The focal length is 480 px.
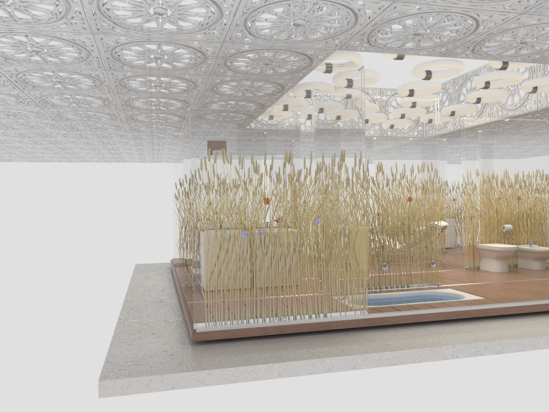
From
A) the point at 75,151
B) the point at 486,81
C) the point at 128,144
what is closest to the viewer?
the point at 486,81

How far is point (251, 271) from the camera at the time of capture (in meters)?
4.66

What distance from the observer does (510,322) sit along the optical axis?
17.1ft

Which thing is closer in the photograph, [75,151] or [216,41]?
[216,41]

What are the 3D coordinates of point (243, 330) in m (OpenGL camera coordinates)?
(-0.31, -1.21, -4.65)

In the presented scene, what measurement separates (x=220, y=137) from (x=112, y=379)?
2.31 m

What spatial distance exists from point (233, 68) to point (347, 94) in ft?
3.93

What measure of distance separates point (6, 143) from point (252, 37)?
967 centimetres

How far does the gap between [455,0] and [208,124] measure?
2379mm

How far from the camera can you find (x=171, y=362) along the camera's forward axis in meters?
4.09

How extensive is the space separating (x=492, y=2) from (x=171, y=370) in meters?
3.98

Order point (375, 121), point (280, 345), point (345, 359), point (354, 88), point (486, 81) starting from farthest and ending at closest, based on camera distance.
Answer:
point (486, 81) → point (375, 121) → point (354, 88) → point (280, 345) → point (345, 359)

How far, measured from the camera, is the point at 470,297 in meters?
5.77

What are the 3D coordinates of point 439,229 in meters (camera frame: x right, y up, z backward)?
(2.29, -0.33, -6.58)

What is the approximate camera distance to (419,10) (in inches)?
158

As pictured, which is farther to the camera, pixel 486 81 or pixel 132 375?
pixel 486 81

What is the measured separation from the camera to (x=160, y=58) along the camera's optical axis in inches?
204

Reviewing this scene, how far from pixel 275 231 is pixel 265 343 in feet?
3.57

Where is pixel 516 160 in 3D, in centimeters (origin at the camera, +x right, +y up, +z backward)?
(426, 80, -837)

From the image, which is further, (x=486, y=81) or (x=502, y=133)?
(x=502, y=133)

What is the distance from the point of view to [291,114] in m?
4.76

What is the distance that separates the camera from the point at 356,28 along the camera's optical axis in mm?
4396

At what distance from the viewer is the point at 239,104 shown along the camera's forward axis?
463cm
